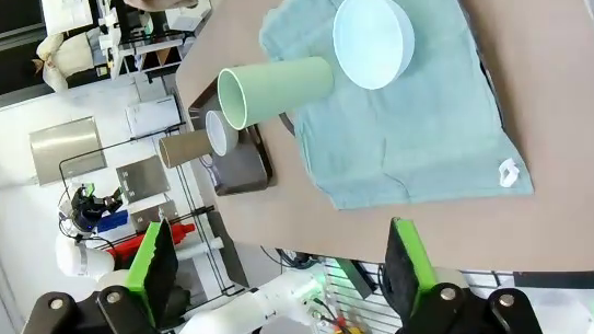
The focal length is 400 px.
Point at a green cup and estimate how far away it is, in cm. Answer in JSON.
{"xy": [275, 93], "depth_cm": 53.9}
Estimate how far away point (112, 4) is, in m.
3.492
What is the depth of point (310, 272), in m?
1.125
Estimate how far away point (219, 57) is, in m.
0.955
